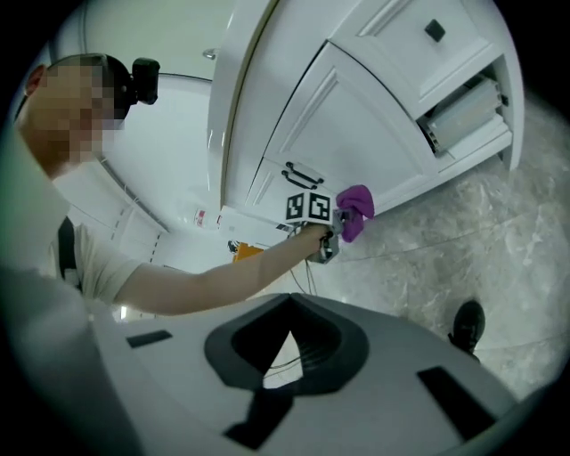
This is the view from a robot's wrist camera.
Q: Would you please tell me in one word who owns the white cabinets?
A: Unknown
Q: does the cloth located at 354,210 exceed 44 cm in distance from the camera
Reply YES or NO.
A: NO
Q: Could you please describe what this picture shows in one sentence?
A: A fisheye view shows a person with a head-mounted device and a blurred face reaching toward white cabinets with a marker-covered gripper that holds a purple cloth, above a grey marbled floor.
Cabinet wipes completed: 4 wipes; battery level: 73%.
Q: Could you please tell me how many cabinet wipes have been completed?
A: 4 wipes
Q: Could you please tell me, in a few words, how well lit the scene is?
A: Brightly lit overall.
